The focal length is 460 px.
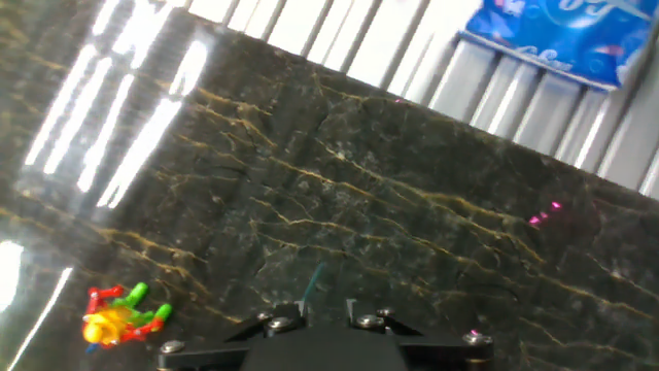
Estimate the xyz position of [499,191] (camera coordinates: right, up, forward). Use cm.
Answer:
(12.8, -0.8, 35.6)

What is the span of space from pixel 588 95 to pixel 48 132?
448 mm

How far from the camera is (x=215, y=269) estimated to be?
375 mm

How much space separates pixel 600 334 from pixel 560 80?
0.194m

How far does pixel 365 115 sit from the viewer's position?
14.80 inches

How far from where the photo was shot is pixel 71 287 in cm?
38.6

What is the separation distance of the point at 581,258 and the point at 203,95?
1.061 ft

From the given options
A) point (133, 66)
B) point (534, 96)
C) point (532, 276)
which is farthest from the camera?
point (133, 66)

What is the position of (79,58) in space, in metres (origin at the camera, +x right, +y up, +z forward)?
(-0.221, 0.107, 0.409)

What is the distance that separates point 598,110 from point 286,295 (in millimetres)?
284

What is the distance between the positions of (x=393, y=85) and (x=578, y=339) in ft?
0.774

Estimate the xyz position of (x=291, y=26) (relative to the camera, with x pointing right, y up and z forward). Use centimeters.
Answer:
(-3.5, 13.2, 39.7)

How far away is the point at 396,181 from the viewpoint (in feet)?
1.200

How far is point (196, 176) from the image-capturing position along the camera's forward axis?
385 millimetres

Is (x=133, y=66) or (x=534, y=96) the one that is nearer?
(x=534, y=96)

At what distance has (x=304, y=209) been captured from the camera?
14.65 inches

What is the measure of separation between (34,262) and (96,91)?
153 mm

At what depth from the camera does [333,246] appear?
0.366m

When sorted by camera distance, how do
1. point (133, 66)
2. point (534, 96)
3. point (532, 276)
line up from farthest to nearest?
1. point (133, 66)
2. point (534, 96)
3. point (532, 276)

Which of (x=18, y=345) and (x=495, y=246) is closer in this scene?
(x=495, y=246)

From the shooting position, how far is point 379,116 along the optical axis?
37.4 centimetres

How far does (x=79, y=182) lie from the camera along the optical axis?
395 millimetres
